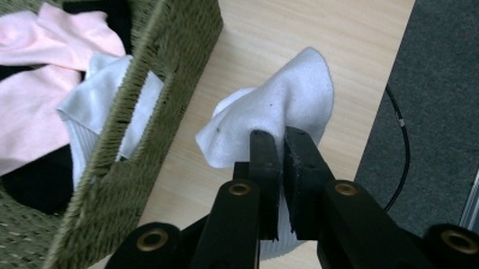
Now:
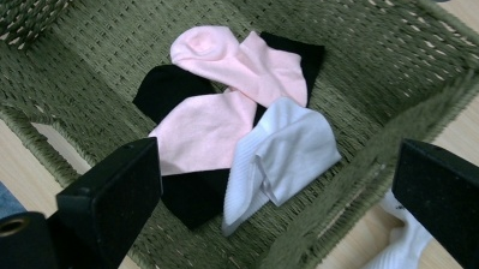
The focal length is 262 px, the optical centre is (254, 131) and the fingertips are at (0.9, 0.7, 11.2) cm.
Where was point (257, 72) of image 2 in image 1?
[65, 41]
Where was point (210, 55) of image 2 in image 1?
[20, 43]
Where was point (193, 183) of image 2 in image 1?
[42, 169]
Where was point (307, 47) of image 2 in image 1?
[110, 2]
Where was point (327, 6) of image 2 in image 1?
out of view
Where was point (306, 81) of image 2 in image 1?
[117, 33]
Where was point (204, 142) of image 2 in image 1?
[35, 125]
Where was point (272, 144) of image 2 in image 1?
[78, 96]
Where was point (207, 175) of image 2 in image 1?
[54, 157]
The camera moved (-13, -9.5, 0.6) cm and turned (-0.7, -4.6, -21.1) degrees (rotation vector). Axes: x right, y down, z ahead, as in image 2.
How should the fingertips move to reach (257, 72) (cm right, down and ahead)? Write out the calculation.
In image 1: (65, 41)
Lens distortion: small
With the camera's turn undone = (65, 41) rotated by (0.7, 4.6, 21.1) degrees = (137, -14)
Parallax in x = 137 − 257 = -120 px
Pixels from centre = 137 − 254 = -117 px
Depth = (focal length × move right − pixels from centre × move ahead) ÷ parallax = (262 × (-13) − (-117) × 0.6) ÷ (-120) = (-3406 − (-70.2)) ÷ (-120) = -3335.8 ÷ (-120) = 27.8 cm
Right of the camera = (x − centre x) × depth ÷ focal length = (257 − 254) × 27.8 ÷ 262 = 0.3 cm
Down from the camera = (y − centre y) × depth ÷ focal length = (72 − 131) × 27.8 ÷ 262 = -6.3 cm
Offset = (right, down, depth) − fingertips = (0.3, -6.3, 27.8) − (0.9, 0.7, 11.2) = (-0.6, -7.0, 16.6) cm
If I closed now, would that point be between the fingertips? no
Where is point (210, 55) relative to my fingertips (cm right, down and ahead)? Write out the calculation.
In image 1: (20, 43)
Lens distortion: small
With the camera's turn undone = (20, 43) rotated by (0.7, 4.6, 21.1) degrees = (98, -26)
Parallax in x = 98 − 210 = -112 px
Pixels from centre = 98 − 254 = -156 px
Depth = (focal length × move right − pixels from centre × move ahead) ÷ parallax = (262 × (-13) − (-156) × 0.6) ÷ (-112) = (-3406 − (-93.6)) ÷ (-112) = -3312.4 ÷ (-112) = 29.6 cm
Right of the camera = (x − centre x) × depth ÷ focal length = (210 − 254) × 29.6 ÷ 262 = -5.0 cm
Down from the camera = (y − centre y) × depth ÷ focal length = (55 − 131) × 29.6 ÷ 262 = -8.6 cm
Offset = (right, down, depth) − fingertips = (-5.0, -8.6, 29.6) − (0.9, 0.7, 11.2) = (-5.9, -9.3, 18.4) cm
If I closed now, would that point be between the fingertips? no
